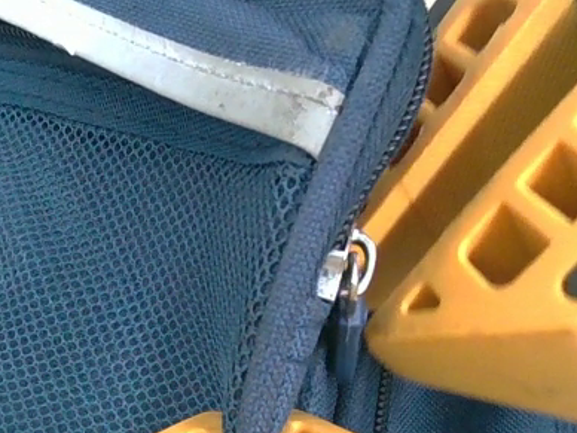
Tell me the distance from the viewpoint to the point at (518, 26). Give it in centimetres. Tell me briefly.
The camera is 8.7cm from the point at (518, 26).
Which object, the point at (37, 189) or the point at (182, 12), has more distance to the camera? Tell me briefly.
It's the point at (37, 189).
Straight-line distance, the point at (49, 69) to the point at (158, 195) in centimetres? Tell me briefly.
It comes to 5.1cm.
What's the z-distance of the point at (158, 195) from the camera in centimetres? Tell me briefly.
Approximately 12.8cm.
